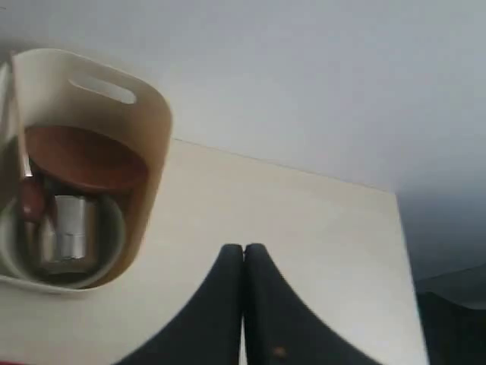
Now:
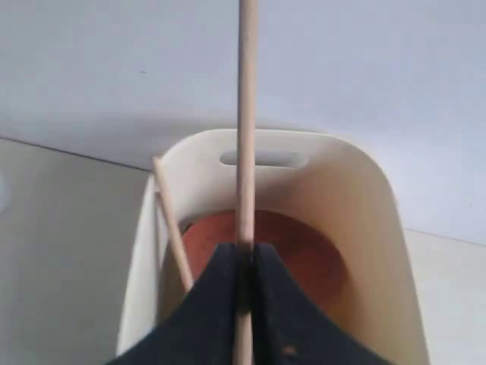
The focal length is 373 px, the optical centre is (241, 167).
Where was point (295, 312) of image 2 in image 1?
on the gripper
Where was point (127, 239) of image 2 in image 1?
out of view
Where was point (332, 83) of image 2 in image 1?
[151, 33]
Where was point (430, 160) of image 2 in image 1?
[222, 96]
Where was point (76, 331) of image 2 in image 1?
out of view
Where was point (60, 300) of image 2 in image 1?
out of view
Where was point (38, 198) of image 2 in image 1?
out of view
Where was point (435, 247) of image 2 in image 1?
[235, 162]
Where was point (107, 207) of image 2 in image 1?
out of view
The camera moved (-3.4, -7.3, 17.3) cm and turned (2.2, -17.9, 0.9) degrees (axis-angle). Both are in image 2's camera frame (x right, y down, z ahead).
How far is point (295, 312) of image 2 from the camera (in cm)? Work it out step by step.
Match in image 1: it moves with the camera, so can't triangulate
Depth ≈ 7.9 cm
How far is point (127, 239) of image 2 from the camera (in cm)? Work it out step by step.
Match in image 1: out of view, so can't triangulate
Depth ≈ 39.5 cm
